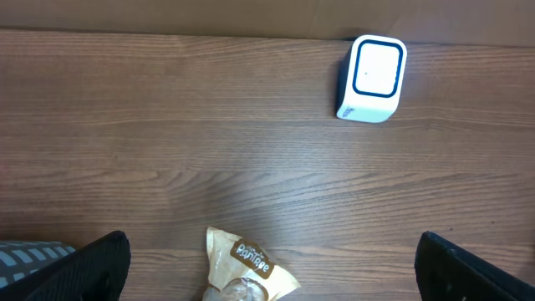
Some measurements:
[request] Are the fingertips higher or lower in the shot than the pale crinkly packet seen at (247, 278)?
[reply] higher
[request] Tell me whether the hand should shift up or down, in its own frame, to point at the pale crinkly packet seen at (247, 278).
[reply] down
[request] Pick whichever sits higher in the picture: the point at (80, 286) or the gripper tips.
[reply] the gripper tips
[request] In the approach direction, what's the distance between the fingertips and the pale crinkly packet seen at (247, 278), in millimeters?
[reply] 193
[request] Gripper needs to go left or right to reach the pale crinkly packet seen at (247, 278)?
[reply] left
